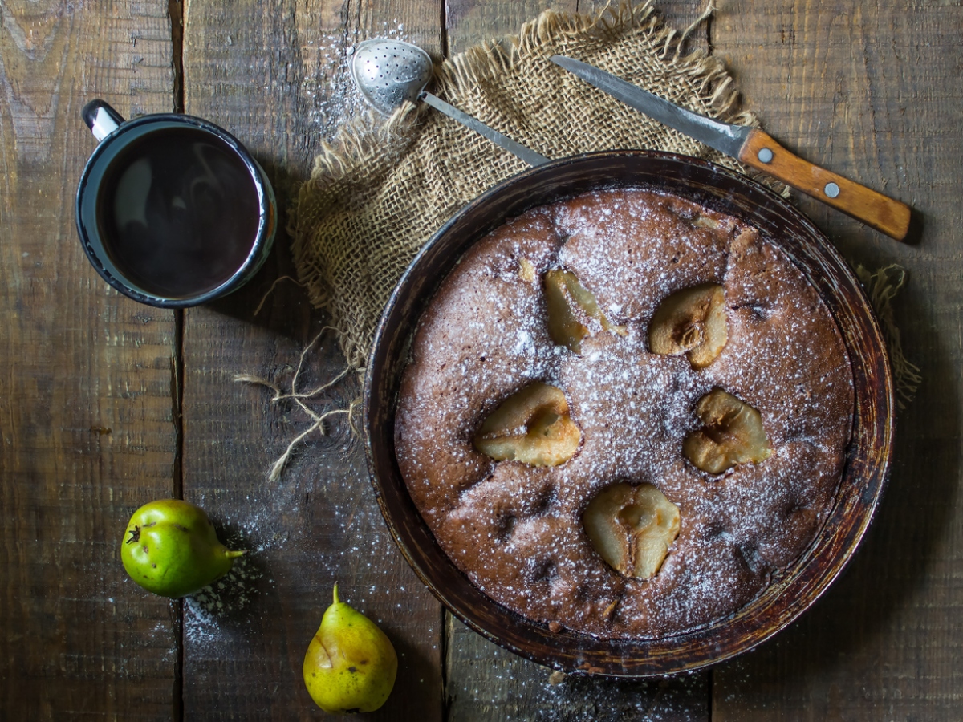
Query: What's the end-to-end length of the knife?
Result: 19.4 centimetres
Query: Could a parallel gripper set to 10 centimetres close around the chocolate cake? Yes or no?
Result: no
Query: For a two-finger grasp, how wide is the round baking dish?
Result: 24.8 centimetres
Query: What's the dark coffee in mug at pixel (172,208)'s width?
Result: 9.5 centimetres
Query: Give an estimate of the overall length of the wooden knife handle at pixel (825,186).
Result: 9.2 centimetres
Query: Quick one: depth of the dark coffee in mug at pixel (172,208)?
Result: 48.4 centimetres
Query: The green pear at pixel (348,663) — how wide is it in reality?
Result: 4.7 centimetres
Query: Find the true width of the knife.
Result: 1.7 centimetres
